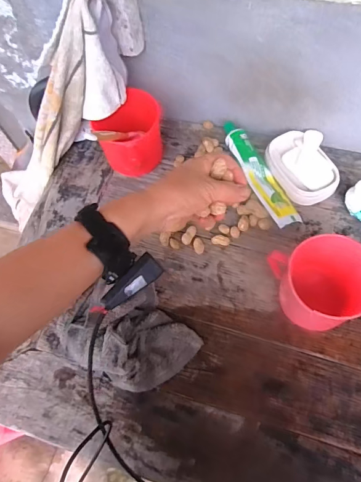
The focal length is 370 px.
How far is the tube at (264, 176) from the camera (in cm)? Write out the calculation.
Edge pixels: (224, 123), (291, 224)
True size ≈ 18.4 cm
Size in pixels = sqrt((291 - 224)^2 + (224 - 123)^2) = 121 px
Depth = focal length * true size / size in pixels = 370 * 18.4 / 121 = 56.3 cm
